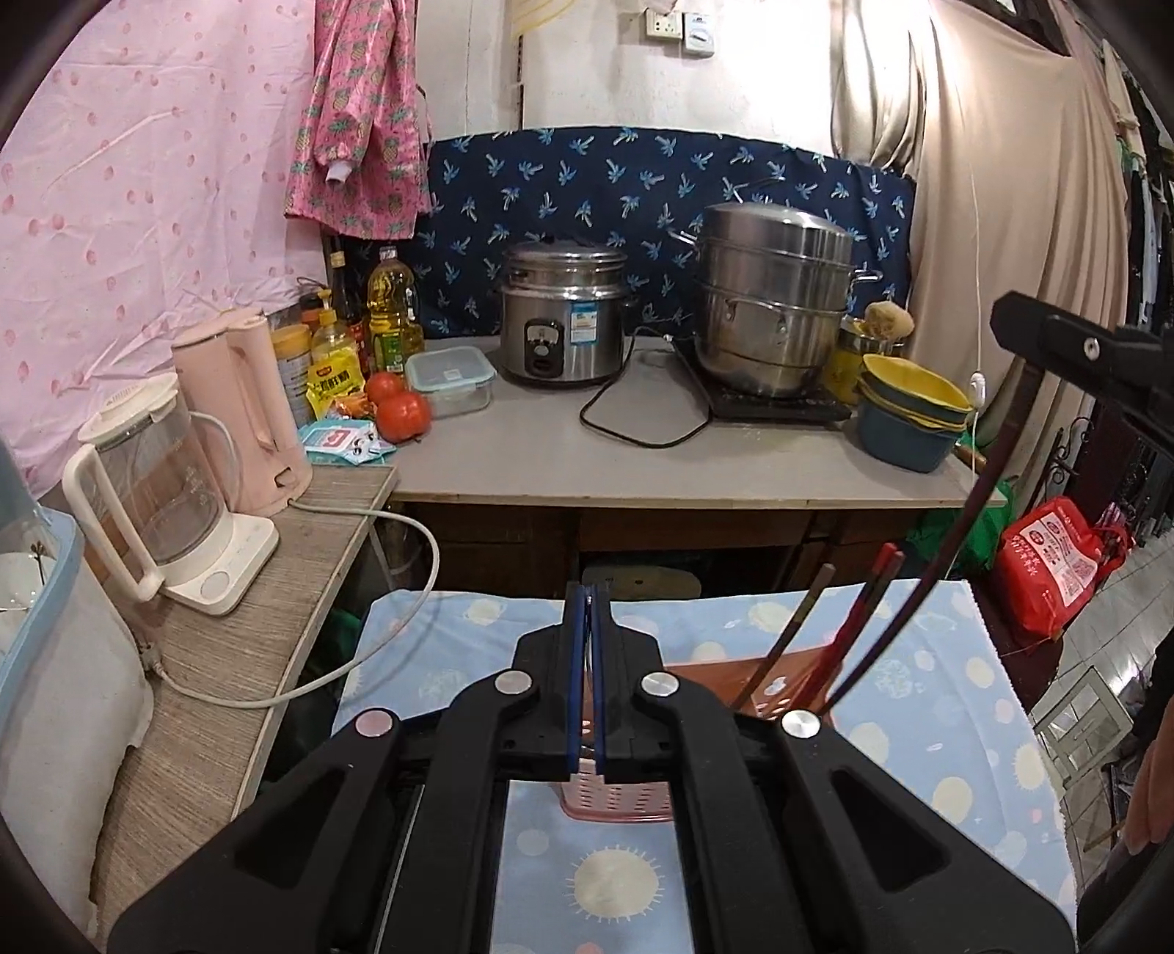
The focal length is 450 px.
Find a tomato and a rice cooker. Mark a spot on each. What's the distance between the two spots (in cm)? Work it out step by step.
Tomato: pixel (405, 415), depth ≈ 64.8 cm
Rice cooker: pixel (564, 293), depth ≈ 72.2 cm
Difference in the image plane ≈ 32.4 cm
Depth difference = 72.2 − 64.8 = 7.4 cm
Straight-line distance = √(difference in the image plane² + depth difference²) = √(32.4² + 7.4²) = 33.2 cm
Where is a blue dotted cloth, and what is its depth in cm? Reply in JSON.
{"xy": [935, 710], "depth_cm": 31.4}
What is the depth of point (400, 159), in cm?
70.3
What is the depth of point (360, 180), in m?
0.73
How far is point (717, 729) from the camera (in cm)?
6.3
